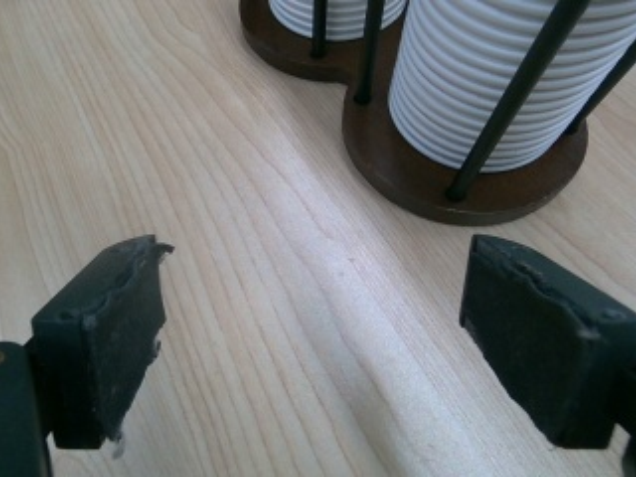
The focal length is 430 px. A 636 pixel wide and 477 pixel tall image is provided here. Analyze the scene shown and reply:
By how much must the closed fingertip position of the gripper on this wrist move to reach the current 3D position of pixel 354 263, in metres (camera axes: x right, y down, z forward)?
(0.017, 0.002, 0.069)

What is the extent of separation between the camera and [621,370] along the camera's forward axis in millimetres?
68

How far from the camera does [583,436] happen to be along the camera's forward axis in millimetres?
73

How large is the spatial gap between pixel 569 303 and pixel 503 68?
0.096 metres

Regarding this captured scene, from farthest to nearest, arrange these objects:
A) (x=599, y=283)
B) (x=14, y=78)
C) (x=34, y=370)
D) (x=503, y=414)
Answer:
(x=14, y=78)
(x=599, y=283)
(x=503, y=414)
(x=34, y=370)

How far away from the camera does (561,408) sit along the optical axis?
2.85 inches

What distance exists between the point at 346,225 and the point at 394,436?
0.277ft

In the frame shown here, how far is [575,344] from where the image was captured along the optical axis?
0.226ft

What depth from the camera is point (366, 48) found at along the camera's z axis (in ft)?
0.593

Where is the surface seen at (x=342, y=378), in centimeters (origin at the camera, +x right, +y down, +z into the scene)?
(0.9, 5.2, 16.1)

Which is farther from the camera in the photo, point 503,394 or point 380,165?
point 380,165

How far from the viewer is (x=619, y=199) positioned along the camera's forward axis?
0.198 meters

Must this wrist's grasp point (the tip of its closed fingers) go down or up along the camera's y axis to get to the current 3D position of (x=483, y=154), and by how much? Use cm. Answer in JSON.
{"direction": "up", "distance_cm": 3.7}

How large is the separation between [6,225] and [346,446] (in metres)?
0.177

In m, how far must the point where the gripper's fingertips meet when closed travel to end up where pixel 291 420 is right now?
0.070

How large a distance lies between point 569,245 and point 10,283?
0.237 metres

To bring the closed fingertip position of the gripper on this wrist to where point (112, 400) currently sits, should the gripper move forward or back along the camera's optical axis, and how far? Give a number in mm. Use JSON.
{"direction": "back", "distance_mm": 43}

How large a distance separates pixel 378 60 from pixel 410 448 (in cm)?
17.5

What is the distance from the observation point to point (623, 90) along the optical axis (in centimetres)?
22.8

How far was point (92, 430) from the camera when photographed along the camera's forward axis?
0.066 meters

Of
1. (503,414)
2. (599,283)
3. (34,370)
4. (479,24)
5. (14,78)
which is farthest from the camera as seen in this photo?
(14,78)

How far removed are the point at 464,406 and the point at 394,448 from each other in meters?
0.029

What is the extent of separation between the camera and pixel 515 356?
84 millimetres

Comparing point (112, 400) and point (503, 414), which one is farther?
point (503, 414)

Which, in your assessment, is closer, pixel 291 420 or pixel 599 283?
pixel 291 420

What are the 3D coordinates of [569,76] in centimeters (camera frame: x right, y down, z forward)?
(8.0, -5.2, 14.6)

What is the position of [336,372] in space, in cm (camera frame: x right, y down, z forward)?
(0.7, 5.0, 16.2)
